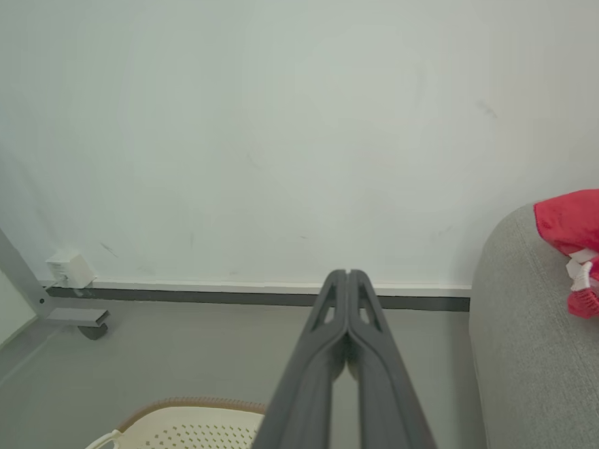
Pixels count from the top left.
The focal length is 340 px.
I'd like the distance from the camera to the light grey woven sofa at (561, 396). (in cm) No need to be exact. 21 centimeters
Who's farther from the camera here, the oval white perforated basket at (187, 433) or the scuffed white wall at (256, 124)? the scuffed white wall
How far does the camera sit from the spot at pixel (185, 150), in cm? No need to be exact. 71 centimeters
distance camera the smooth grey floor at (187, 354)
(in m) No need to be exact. 0.76 meters
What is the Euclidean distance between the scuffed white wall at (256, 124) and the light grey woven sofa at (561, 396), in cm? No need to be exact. 60 centimeters
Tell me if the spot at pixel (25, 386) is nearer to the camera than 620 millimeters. no
